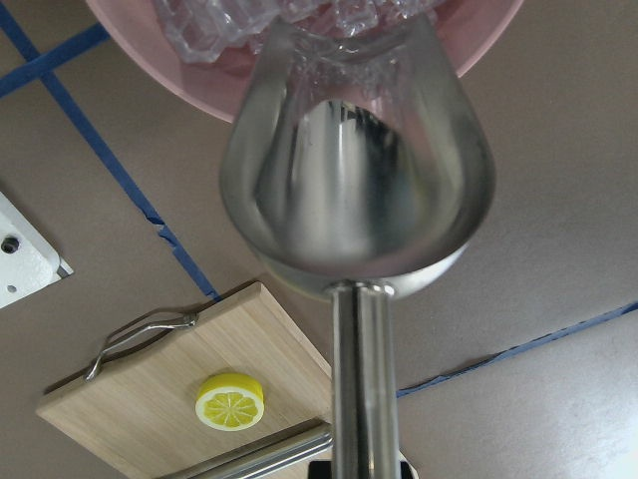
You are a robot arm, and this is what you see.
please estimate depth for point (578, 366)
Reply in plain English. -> The z-distance from the camera to point (578, 366) is 47.0 cm.
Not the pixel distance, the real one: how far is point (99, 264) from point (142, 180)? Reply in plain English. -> As the crow flies, point (99, 264) to point (142, 180) is 8.4 cm.
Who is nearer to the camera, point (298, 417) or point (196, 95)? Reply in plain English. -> Looking at point (298, 417) and point (196, 95), the camera sits closer to point (196, 95).
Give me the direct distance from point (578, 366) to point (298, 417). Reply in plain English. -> Going straight from point (578, 366) to point (298, 417) covers 28.9 cm.
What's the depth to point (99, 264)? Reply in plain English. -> From the lens, point (99, 264) is about 35.9 cm away.
